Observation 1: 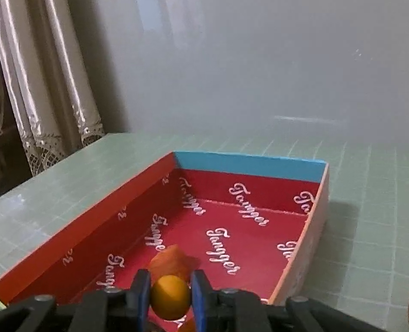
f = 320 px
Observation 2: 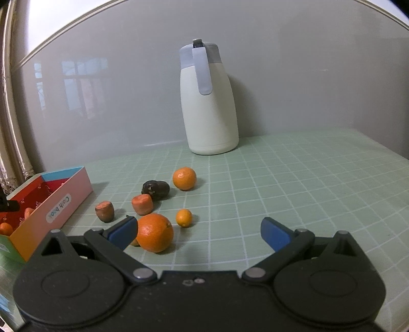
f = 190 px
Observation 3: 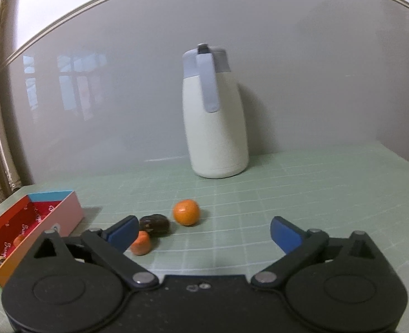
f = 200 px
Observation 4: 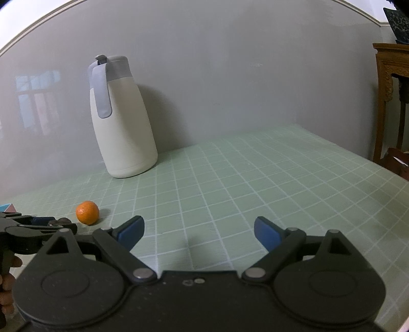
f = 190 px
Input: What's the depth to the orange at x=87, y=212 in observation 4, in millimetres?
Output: 242
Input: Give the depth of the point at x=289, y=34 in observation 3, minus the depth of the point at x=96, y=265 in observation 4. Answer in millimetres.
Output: 354
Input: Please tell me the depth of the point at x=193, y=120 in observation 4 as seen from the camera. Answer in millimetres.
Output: 486
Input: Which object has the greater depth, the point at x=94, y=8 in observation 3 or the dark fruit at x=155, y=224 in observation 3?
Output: point at x=94, y=8 in observation 3
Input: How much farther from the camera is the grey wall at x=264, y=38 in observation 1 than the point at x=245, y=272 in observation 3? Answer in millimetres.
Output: 290
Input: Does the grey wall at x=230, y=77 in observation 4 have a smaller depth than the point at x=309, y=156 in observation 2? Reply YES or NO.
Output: NO
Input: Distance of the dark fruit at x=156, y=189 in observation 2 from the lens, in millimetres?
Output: 277
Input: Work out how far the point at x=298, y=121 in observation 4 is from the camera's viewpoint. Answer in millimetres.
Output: 530
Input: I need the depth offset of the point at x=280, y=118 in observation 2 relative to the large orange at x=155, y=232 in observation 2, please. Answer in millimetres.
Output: 324
